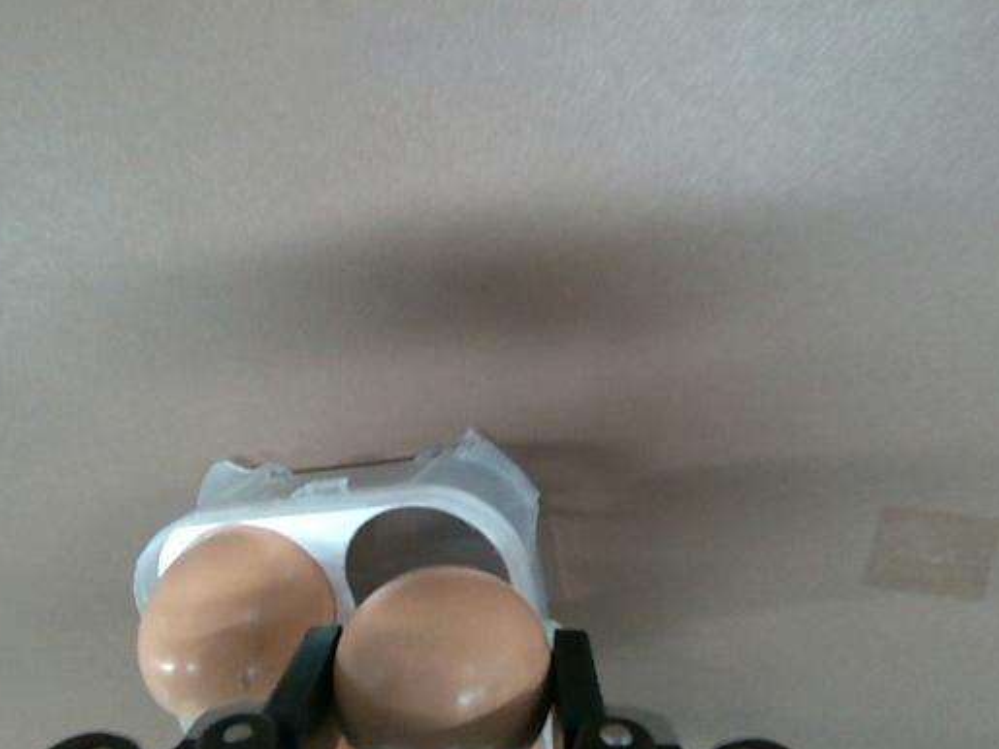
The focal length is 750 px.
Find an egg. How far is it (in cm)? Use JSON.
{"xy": [231, 610], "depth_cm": 16.0}
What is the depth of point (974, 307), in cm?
17.2
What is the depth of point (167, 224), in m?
0.196
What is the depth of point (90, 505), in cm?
22.6
